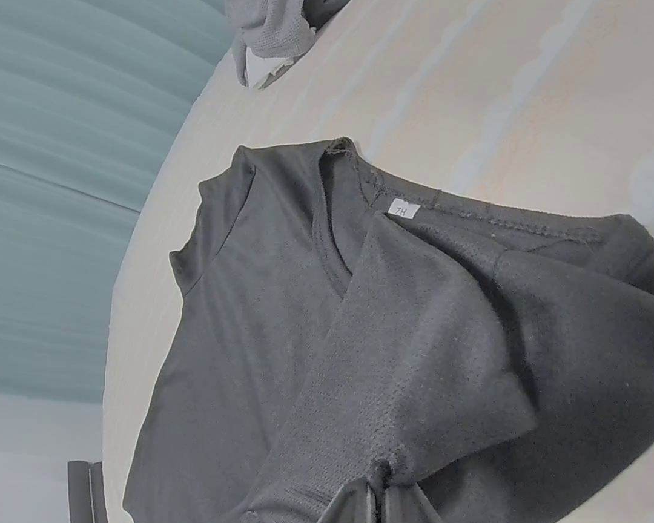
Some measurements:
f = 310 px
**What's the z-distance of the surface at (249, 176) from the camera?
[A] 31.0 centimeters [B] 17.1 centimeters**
A

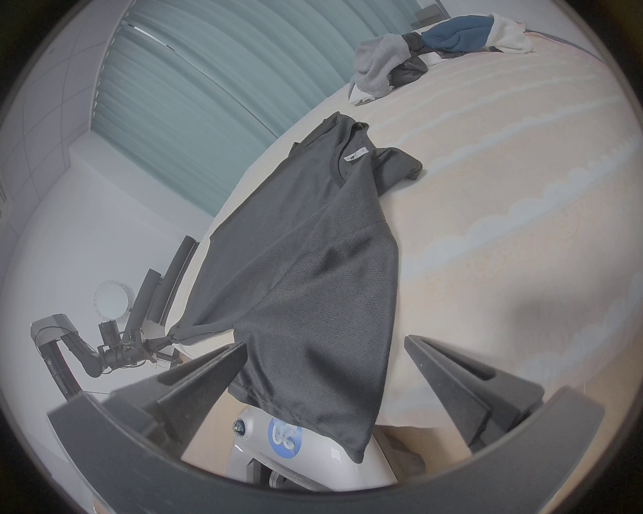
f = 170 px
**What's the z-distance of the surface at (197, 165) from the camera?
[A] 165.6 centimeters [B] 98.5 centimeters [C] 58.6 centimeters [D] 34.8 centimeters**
A

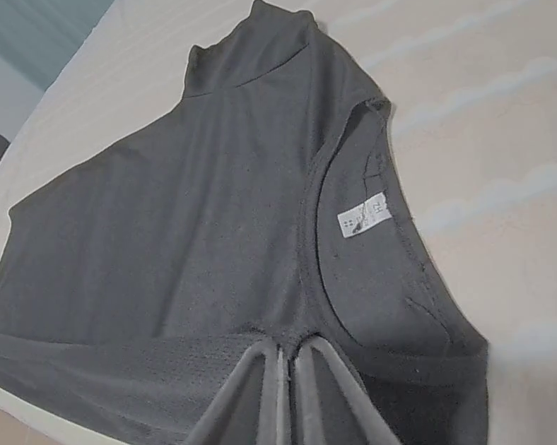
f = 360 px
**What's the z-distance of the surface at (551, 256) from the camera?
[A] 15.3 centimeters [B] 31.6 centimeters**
A

